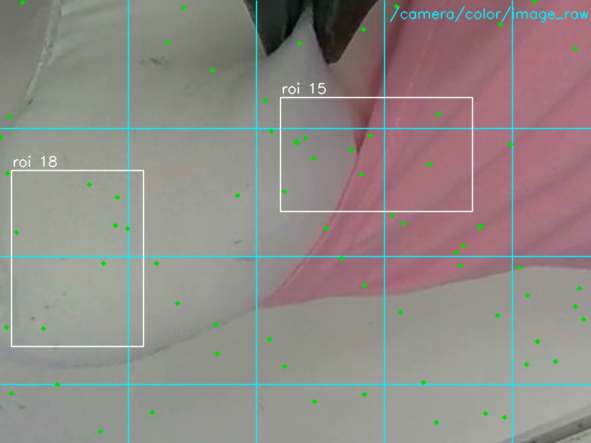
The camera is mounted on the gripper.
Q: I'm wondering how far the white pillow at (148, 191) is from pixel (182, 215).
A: ~0.4 inches.
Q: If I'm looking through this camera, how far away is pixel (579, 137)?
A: ~14.0 inches.
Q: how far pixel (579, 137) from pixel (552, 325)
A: ~6.3 inches.
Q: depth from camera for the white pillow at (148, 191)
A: ~5.9 inches.
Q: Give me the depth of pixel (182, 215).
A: ~5.9 inches.
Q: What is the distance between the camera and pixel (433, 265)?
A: ~15.6 inches.
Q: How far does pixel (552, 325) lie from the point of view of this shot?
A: ~18.6 inches.
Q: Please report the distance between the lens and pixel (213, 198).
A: ~5.8 inches.
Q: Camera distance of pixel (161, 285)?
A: ~6.3 inches.
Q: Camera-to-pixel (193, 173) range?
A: ~5.8 inches.
